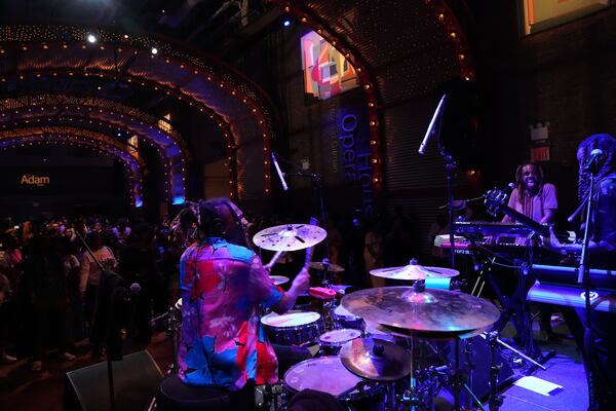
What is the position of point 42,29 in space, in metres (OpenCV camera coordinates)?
(-5.57, -3.69, 8.77)

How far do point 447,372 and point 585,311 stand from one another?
3.50 ft

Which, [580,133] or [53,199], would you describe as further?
[53,199]

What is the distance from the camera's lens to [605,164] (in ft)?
10.6

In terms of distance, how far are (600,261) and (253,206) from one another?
10593mm

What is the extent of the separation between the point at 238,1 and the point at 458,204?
11.7 meters

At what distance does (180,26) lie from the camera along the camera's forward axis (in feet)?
51.4

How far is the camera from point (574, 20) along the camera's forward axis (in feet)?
19.0

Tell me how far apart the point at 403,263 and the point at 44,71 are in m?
10.0

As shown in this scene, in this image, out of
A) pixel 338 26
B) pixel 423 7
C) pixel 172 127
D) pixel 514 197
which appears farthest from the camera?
pixel 172 127

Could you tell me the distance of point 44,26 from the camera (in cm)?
877

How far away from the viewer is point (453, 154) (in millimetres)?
6680

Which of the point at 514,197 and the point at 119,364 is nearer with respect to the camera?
the point at 119,364

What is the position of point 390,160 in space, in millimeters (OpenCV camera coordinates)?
(1706, -922, 8633)

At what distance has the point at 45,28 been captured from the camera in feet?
28.9

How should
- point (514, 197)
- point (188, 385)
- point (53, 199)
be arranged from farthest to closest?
point (53, 199), point (514, 197), point (188, 385)

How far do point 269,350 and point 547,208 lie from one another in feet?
12.8

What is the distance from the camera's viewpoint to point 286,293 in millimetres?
2596

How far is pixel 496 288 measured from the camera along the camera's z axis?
427 centimetres

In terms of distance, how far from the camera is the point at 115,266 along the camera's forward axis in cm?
616

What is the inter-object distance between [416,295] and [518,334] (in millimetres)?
2665

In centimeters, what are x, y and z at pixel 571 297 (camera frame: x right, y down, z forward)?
(192, 67, 304)

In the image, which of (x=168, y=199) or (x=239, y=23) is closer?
(x=239, y=23)
